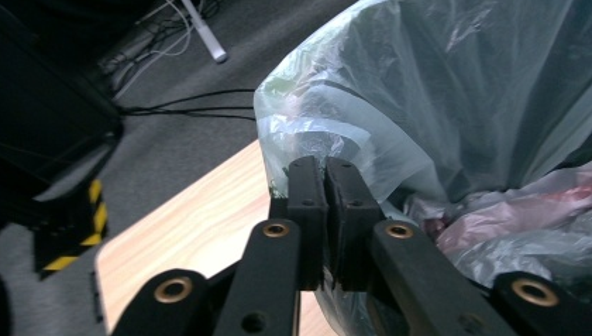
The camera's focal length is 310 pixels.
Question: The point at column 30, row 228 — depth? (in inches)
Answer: Maybe 50.0in.

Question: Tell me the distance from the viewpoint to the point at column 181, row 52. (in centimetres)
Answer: I'd say 178.4cm.

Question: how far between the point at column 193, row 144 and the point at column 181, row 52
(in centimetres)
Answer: Straight line: 71.0cm.

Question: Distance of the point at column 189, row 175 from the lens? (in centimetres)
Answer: It's 132.6cm away.

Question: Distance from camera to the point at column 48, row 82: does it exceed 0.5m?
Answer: Yes.

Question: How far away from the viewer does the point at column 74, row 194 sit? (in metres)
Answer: It's 1.431m away.

